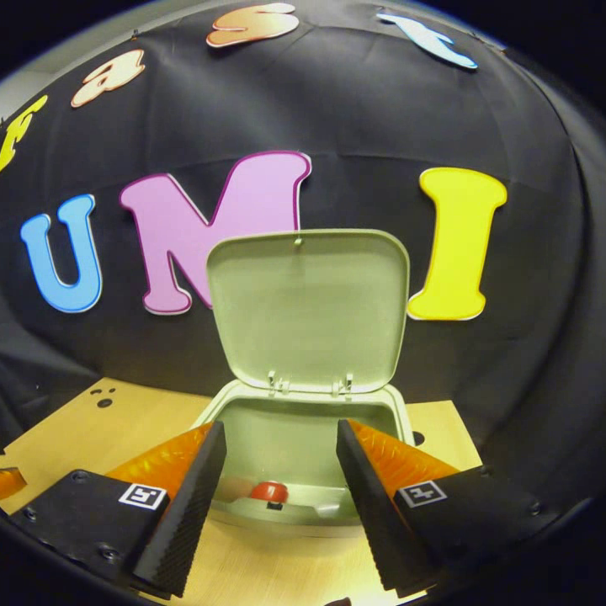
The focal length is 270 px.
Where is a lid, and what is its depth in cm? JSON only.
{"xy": [310, 284], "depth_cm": 24.8}
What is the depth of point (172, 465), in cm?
8.9
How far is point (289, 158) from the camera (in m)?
0.338
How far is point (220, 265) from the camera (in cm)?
25.8
